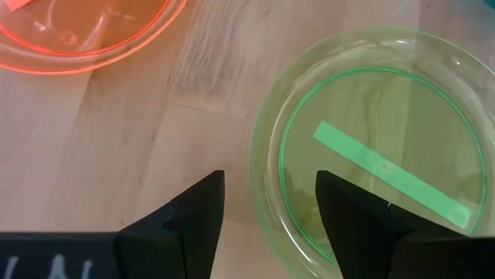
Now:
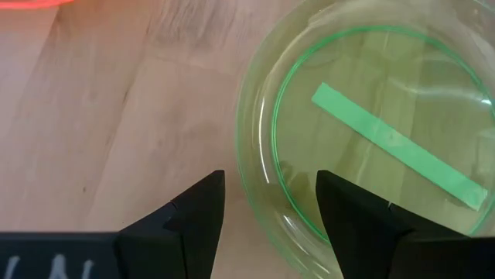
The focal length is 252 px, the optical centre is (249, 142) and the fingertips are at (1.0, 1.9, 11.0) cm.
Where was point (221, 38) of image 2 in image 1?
[232, 84]
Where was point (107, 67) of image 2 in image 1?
[136, 115]
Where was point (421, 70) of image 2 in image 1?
[410, 105]
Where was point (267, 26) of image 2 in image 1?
[272, 72]
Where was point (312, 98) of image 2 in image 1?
[314, 135]
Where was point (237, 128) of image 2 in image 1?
[251, 158]
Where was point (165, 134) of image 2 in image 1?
[188, 170]
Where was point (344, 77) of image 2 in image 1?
[342, 114]
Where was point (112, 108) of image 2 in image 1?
[142, 149]
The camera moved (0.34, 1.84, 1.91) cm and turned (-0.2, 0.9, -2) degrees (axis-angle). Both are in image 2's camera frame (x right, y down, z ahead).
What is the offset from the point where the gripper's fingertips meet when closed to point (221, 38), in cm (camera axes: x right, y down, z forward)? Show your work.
In image 1: (232, 84)
Lens distortion: small
Without the rotation = (232, 84) rotated by (0.2, -0.9, 2) degrees = (230, 82)
Parallax in y = 82 - 38 = 44 px
Pixels from centre = 82 - 142 = -60 px
Depth = (focal length · move down - pixels from centre · move ahead) / parallax = (252 · 1.84 - (-60) · 1.91) / 44 = (463.68 - (-114.6)) / 44 = 578.28 / 44 = 13.1 cm
Right of the camera = (x - centre x) · depth / focal length = (221 - 249) · 13.1 / 252 = -1.5 cm
Down from the camera = (y - centre y) · depth / focal length = (38 - 142) · 13.1 / 252 = -5.4 cm
From the fingertips = (right, down, depth) - fingertips = (-1.5, -5.4, 13.1) - (1.0, 1.9, 11.0) = (-2.5, -7.3, 2.1) cm
Between the fingers? no
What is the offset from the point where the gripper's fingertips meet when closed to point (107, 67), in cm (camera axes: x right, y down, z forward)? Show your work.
In image 1: (136, 115)
Lens distortion: small
Without the rotation = (136, 115) rotated by (0.2, -0.9, 2) degrees = (132, 110)
Parallax in y = 110 - 67 = 43 px
Pixels from centre = 110 - 142 = -32 px
Depth = (focal length · move down - pixels from centre · move ahead) / parallax = (252 · 1.84 - (-32) · 1.91) / 43 = (463.68 - (-61.12)) / 43 = 524.8 / 43 = 12.2 cm
Right of the camera = (x - centre x) · depth / focal length = (107 - 249) · 12.2 / 252 = -6.9 cm
Down from the camera = (y - centre y) · depth / focal length = (67 - 142) · 12.2 / 252 = -3.6 cm
From the fingertips = (right, down, depth) - fingertips = (-6.9, -3.6, 12.2) - (1.0, 1.9, 11.0) = (-7.9, -5.5, 1.2) cm
Between the fingers? no
